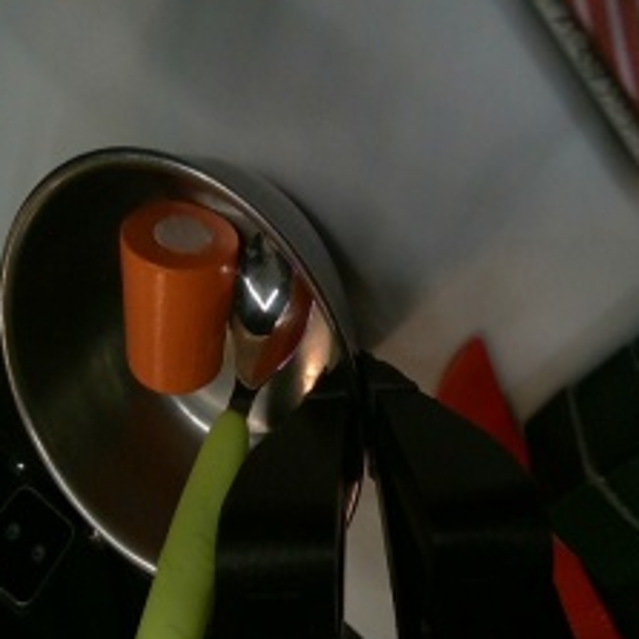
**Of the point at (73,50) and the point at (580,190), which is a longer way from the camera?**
the point at (73,50)

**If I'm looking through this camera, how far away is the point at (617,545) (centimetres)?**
about 15.0 cm

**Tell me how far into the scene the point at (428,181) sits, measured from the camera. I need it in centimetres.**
about 15.9 cm

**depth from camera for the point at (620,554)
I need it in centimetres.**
about 15.2 cm

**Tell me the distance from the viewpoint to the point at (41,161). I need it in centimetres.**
about 20.1 cm

